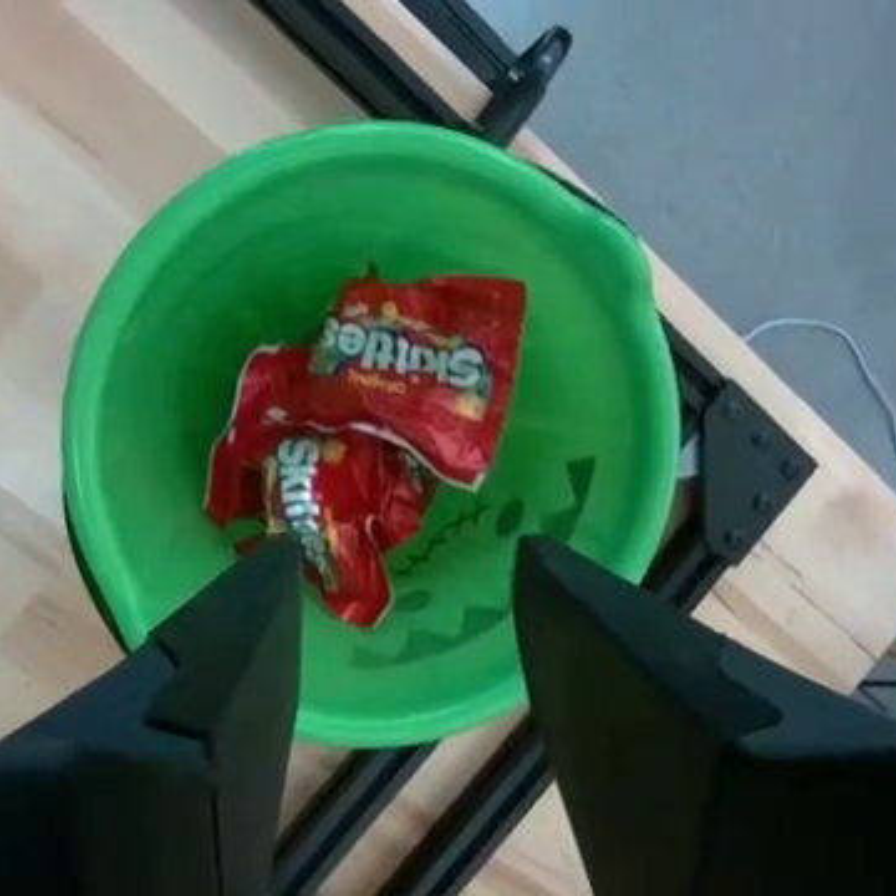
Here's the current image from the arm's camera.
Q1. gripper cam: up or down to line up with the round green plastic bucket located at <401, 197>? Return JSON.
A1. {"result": "up"}

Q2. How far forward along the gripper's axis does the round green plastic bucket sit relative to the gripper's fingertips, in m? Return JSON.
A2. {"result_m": 0.153}

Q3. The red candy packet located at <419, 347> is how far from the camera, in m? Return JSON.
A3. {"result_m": 0.264}

